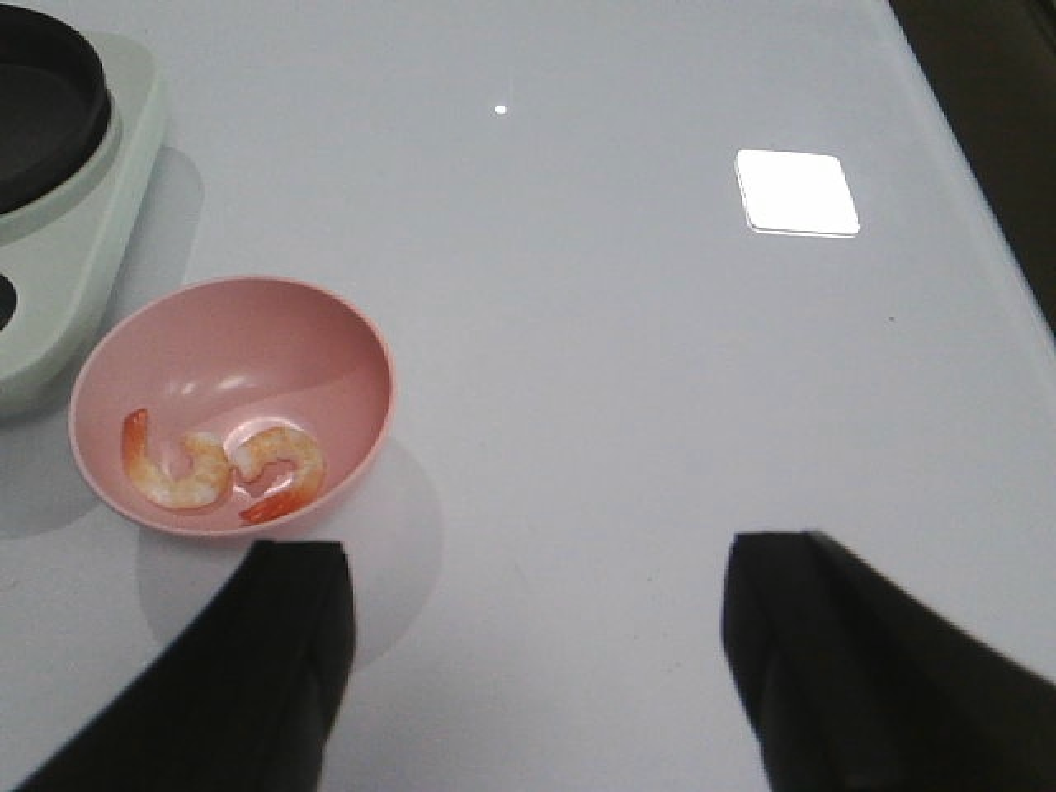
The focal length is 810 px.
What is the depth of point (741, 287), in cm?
49.5
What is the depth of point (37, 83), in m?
0.45
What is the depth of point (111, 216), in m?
0.40
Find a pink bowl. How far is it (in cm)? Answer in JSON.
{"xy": [233, 358], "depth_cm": 40.0}
